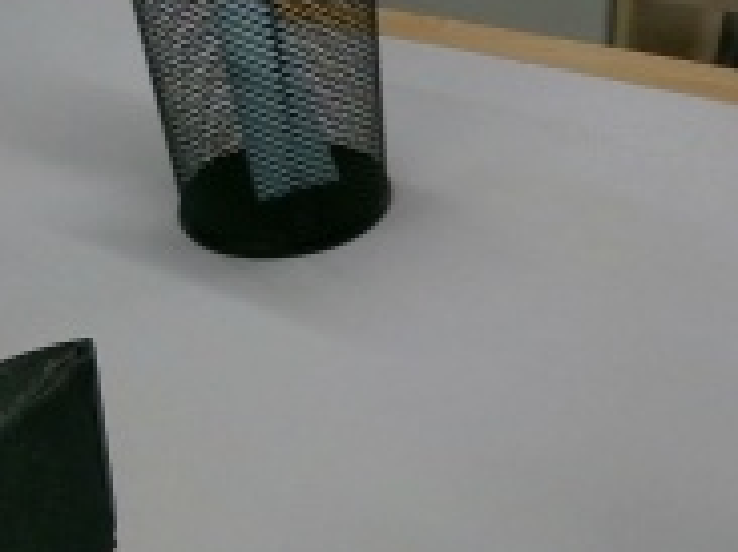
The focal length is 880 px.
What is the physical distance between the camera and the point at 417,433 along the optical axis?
0.237m

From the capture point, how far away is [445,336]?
0.271 m

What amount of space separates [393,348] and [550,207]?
10.1 cm

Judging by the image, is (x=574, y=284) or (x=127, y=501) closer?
(x=127, y=501)

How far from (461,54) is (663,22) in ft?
4.223

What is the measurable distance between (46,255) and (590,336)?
0.199 m

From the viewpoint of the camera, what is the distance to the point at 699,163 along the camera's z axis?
0.352 metres

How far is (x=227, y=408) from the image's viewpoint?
0.253 m

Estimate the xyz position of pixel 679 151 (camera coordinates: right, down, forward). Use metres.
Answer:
(0.131, -0.052, 0.362)

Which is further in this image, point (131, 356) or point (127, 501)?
point (131, 356)

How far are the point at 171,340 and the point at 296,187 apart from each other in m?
0.068

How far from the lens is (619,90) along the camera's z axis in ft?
1.377

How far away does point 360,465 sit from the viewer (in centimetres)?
22.9

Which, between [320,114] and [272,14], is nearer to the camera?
[272,14]

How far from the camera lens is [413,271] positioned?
0.303 meters

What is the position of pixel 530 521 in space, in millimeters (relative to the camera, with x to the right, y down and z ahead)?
(39, 60, 208)

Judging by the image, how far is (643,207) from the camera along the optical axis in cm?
32.6

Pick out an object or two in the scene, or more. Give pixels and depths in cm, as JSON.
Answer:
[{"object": "cup", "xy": [260, 82], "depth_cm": 28.3}]
